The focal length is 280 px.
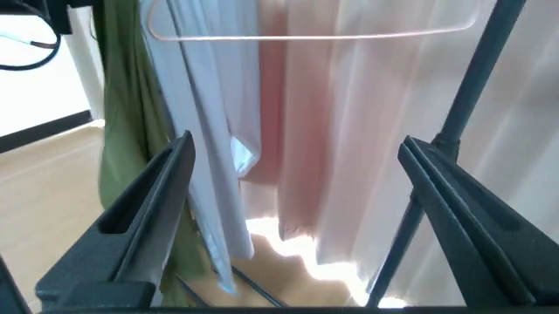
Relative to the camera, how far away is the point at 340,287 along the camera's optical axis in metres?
0.907

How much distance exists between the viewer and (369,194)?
688 mm

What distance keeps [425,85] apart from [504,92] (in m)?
0.114

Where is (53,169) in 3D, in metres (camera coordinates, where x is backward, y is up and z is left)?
(-1.334, -0.060, 1.086)

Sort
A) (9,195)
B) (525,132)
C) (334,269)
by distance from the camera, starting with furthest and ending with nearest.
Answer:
(9,195), (334,269), (525,132)

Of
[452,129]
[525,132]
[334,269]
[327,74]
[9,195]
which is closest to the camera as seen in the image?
[452,129]

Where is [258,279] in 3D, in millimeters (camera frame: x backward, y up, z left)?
(-951, -415, 69)

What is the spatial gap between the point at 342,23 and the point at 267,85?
24.3 cm

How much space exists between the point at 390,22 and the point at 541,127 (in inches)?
11.47

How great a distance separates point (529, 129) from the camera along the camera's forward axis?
444 mm

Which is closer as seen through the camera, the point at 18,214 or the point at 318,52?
the point at 318,52

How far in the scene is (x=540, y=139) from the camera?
44.3cm

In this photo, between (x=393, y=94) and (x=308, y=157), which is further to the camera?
(x=308, y=157)

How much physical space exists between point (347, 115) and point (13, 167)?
5.293 ft

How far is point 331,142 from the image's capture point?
0.677 metres

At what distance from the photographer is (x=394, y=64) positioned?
51.0 cm

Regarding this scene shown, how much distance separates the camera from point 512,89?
430mm

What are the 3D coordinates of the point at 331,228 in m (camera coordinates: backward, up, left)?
(-0.820, -0.209, -0.154)

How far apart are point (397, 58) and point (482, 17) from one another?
0.427 ft

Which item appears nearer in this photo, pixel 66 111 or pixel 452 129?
pixel 452 129

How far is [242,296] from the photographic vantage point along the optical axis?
918 millimetres

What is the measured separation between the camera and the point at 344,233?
80.4 centimetres

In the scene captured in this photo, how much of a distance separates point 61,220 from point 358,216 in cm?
114.1
